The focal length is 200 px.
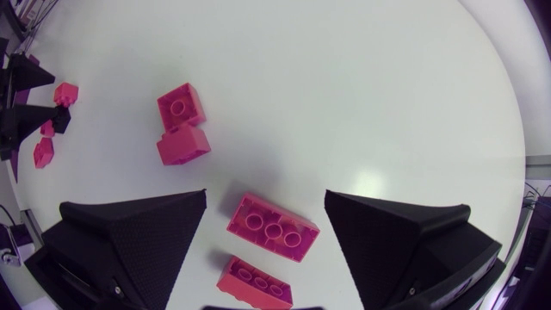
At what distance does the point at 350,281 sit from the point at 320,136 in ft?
0.491

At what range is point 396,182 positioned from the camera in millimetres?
156

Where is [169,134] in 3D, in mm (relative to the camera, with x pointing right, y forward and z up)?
(-74, 133, 8)

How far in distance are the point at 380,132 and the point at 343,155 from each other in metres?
0.044

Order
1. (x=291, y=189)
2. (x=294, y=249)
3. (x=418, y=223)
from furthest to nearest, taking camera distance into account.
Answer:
(x=291, y=189), (x=294, y=249), (x=418, y=223)

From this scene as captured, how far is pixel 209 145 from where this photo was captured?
158 millimetres

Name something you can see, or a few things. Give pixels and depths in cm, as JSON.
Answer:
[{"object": "large red brick", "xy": [273, 228], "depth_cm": 13.8}]

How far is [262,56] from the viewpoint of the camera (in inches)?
6.48

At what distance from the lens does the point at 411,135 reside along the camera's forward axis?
0.159 meters

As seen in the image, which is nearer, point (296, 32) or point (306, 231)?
point (306, 231)

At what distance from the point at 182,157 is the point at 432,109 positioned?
0.827 ft

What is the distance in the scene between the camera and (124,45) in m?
0.169

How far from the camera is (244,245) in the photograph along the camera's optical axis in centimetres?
15.4

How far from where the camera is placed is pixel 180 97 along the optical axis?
0.476 ft

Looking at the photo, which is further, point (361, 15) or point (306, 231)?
point (361, 15)

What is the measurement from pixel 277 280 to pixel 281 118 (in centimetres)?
14.7

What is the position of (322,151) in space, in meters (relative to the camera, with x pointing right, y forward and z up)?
(0.045, 0.159, -0.005)

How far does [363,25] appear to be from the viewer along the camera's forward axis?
16.8 cm
